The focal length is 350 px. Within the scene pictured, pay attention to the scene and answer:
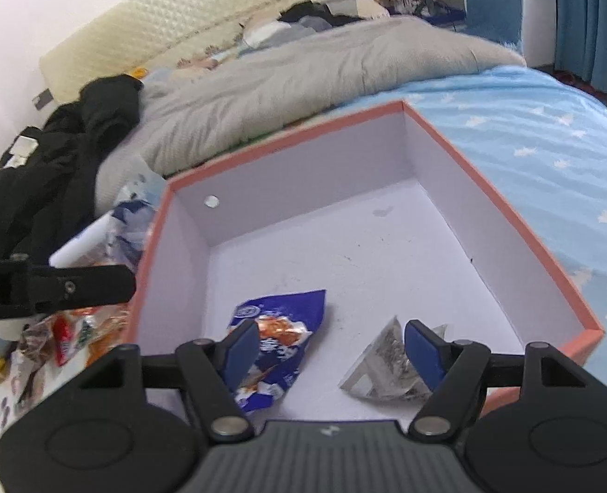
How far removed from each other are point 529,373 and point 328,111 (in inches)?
25.50

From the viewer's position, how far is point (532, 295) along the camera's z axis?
196 mm

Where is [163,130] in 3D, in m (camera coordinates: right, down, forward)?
(-0.295, -0.240, 0.651)

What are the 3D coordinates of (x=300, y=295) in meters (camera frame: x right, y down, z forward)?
(-0.003, 0.048, 0.339)

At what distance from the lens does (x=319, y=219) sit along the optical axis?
0.438 m

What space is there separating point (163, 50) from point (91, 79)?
44.7cm

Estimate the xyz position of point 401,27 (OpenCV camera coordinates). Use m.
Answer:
(0.255, -0.602, 0.779)

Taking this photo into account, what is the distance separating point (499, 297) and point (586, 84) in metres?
2.130

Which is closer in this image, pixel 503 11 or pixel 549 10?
pixel 503 11

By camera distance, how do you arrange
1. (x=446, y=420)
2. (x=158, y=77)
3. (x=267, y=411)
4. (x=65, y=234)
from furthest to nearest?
(x=158, y=77)
(x=65, y=234)
(x=267, y=411)
(x=446, y=420)

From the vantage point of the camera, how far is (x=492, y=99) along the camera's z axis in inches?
20.37

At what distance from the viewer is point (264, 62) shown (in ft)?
2.717

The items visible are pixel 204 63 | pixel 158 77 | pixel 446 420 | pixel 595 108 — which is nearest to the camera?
pixel 446 420

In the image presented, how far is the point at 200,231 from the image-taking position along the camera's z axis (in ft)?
1.473

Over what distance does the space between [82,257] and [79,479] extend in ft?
1.973

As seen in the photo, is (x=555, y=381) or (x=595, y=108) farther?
(x=595, y=108)

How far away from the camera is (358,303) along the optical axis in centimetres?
33.4

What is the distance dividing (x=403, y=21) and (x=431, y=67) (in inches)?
15.63

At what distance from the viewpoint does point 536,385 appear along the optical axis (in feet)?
0.192

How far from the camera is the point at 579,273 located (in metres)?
0.258

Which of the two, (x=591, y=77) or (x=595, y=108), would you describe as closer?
(x=595, y=108)

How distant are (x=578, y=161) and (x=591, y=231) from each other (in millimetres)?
148

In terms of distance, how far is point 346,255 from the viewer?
0.382 metres
